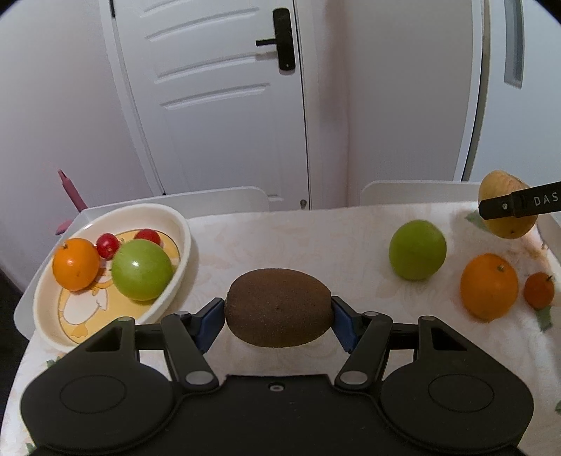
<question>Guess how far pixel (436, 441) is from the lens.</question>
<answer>about 34 millimeters</answer>
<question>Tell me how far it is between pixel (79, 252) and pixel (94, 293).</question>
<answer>about 47 millimeters</answer>
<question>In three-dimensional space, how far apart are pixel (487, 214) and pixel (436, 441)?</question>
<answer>about 219 millimeters</answer>
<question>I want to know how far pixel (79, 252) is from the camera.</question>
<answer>about 213 millimeters</answer>
